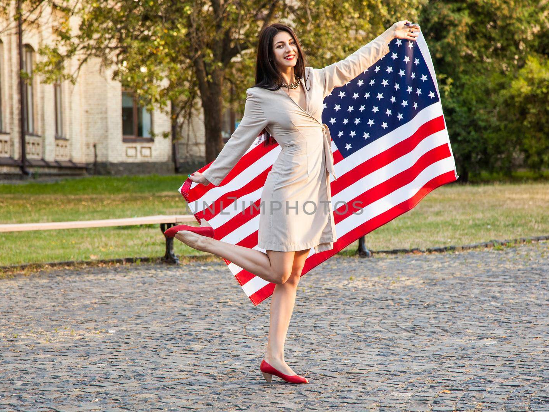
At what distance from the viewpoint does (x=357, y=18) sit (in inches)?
739

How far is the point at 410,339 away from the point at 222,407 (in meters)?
2.04

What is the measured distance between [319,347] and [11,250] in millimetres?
7317

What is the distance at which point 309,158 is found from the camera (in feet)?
13.9

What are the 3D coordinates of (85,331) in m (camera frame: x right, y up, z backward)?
(-1.51, -1.00, -5.88)

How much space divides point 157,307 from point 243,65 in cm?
1590

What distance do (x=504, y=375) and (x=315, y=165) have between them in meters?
1.69

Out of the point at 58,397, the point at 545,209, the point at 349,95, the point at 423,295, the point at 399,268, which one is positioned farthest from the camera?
the point at 545,209

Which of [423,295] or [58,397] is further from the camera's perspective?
[423,295]

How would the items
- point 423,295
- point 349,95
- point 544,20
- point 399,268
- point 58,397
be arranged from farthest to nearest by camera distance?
point 544,20, point 399,268, point 423,295, point 349,95, point 58,397

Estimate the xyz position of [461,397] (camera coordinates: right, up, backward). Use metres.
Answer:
(1.01, -1.03, -3.99)

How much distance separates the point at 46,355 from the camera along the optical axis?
511cm

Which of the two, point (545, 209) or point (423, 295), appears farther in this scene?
point (545, 209)

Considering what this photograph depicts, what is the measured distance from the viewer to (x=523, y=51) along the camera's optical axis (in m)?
32.0

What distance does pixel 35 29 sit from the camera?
3320 centimetres

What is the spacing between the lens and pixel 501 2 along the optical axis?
2698 cm

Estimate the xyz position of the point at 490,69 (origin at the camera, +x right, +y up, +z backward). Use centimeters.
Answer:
(920, 583, -3156)

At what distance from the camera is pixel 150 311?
264 inches

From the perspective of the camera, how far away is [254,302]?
523 cm

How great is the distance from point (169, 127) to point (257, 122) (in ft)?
115

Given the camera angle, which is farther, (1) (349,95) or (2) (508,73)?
(2) (508,73)

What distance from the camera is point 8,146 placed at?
31.0 m

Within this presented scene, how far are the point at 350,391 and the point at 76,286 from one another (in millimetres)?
4792
